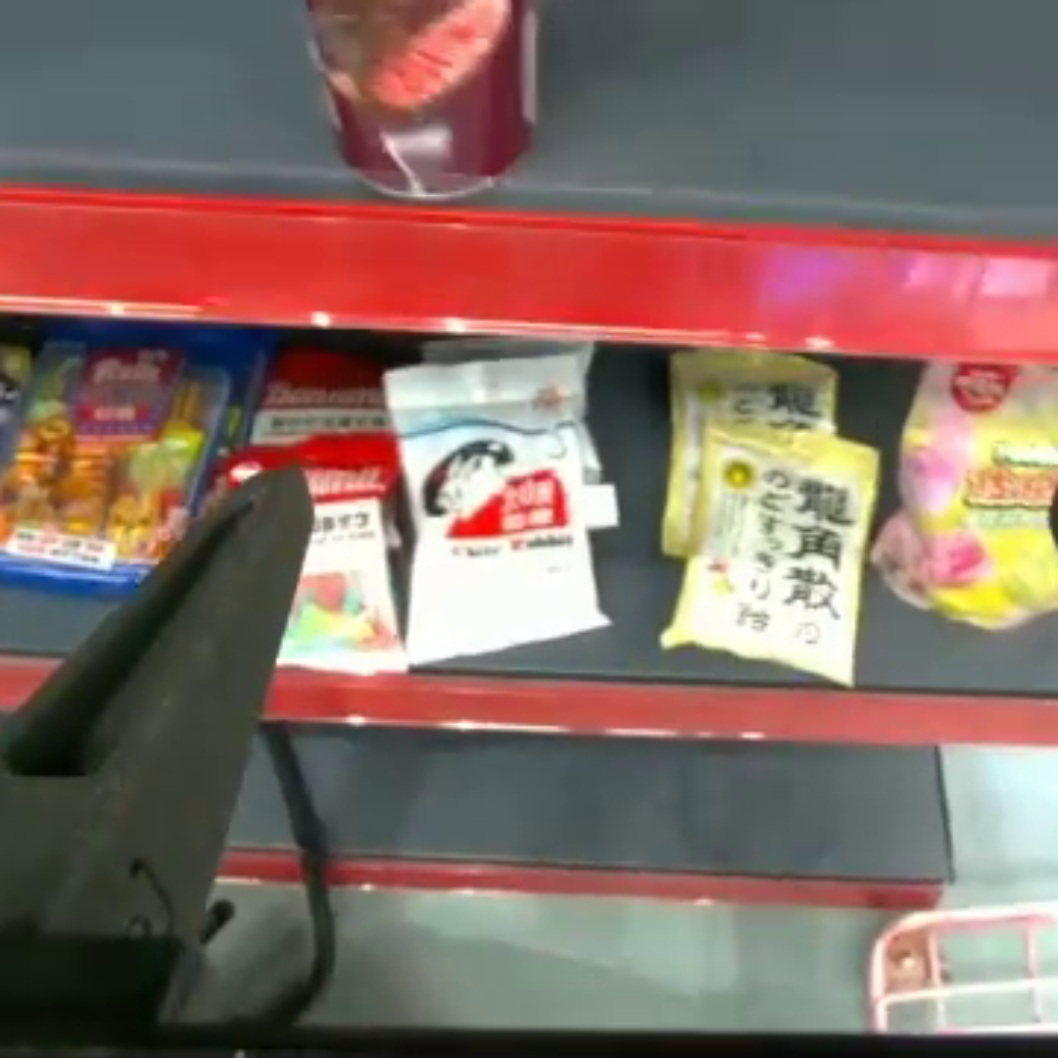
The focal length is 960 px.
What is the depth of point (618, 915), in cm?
105.7
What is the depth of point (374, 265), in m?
0.30
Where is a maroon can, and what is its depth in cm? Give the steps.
Position in the image: (424, 60)
Edges: (330, 99), (533, 99)
Size in the image = 533 - 330 = 203 px
Actual size ≈ 5.8 cm
Distance = focal length · actual size / size in the image = 960 · 5.8 / 203 = 27.4 cm
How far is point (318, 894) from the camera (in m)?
0.99
